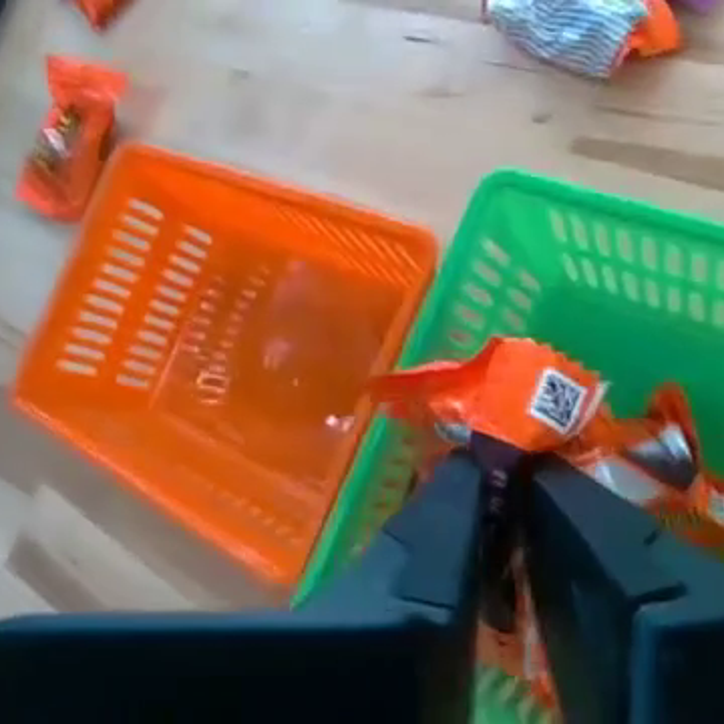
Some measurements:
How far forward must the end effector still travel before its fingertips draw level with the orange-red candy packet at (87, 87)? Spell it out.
Two hundred seventy-five millimetres
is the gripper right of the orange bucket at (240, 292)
Yes
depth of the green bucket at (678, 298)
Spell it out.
Two hundred millimetres
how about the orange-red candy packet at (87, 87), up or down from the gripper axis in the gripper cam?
Up
